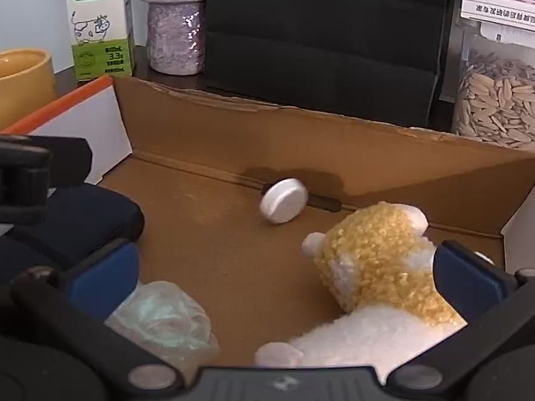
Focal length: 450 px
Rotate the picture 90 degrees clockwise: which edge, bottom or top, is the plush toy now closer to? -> bottom
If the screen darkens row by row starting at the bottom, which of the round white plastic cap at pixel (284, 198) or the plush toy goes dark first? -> the plush toy
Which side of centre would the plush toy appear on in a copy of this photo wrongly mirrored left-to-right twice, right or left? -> right
